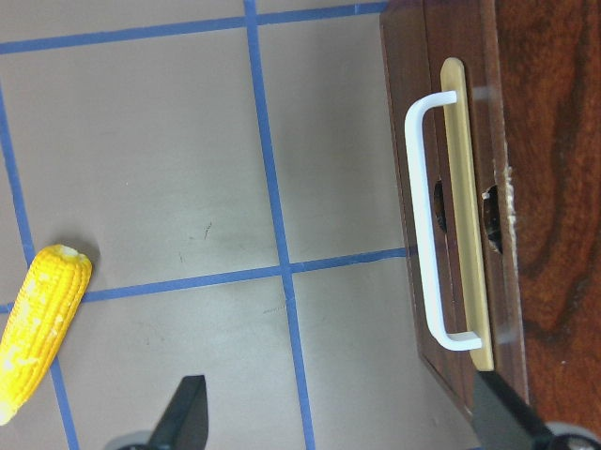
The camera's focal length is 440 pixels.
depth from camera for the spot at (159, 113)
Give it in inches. 16.1 inches.
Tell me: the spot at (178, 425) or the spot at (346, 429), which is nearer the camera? The spot at (178, 425).
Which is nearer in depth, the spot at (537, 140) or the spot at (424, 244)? The spot at (537, 140).
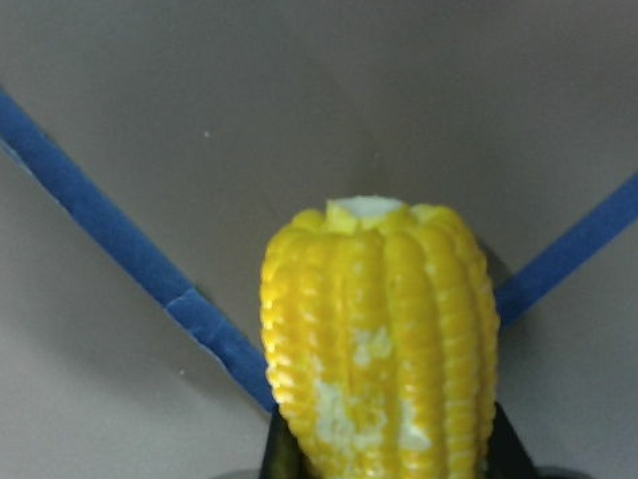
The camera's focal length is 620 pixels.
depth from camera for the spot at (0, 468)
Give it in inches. 6.7 inches.
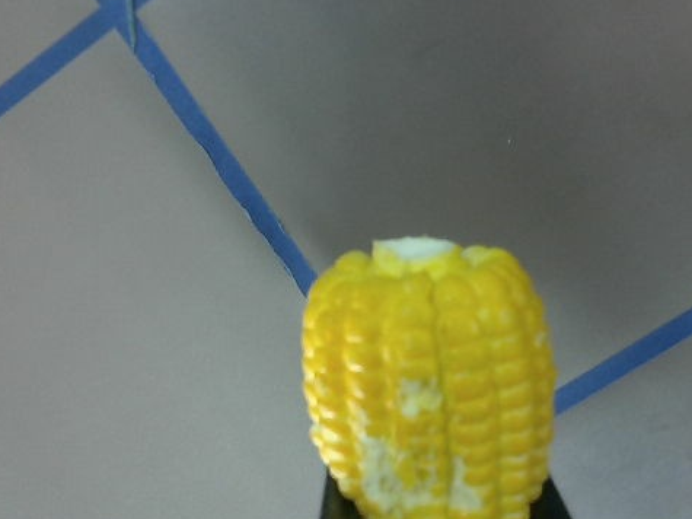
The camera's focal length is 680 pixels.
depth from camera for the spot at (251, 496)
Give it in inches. 12.1 inches.
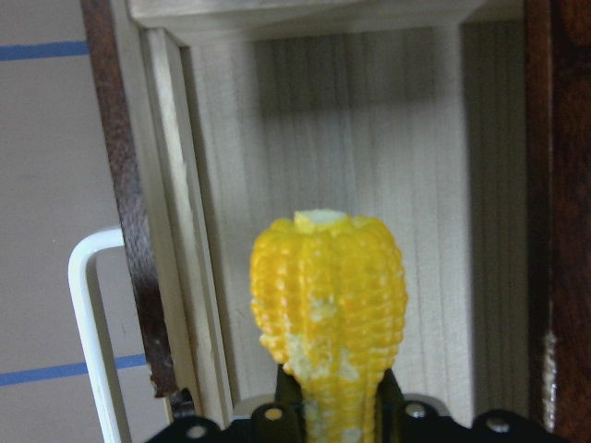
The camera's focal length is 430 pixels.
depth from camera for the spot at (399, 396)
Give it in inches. 4.8 inches.
